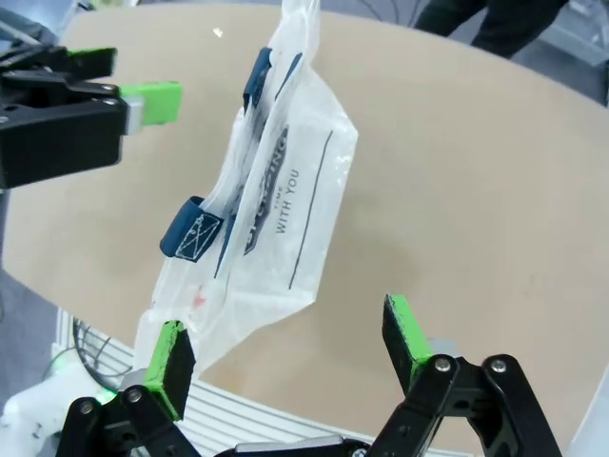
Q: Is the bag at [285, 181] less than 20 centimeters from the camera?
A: no
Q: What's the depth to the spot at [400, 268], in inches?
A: Maybe 17.7 inches.
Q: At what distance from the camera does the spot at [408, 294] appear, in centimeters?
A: 44.7 centimeters.
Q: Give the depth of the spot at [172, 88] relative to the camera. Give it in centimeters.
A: 15.0 centimeters or so.
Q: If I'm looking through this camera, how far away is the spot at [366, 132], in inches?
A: I'd say 18.0 inches.
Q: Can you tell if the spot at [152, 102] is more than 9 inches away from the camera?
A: no
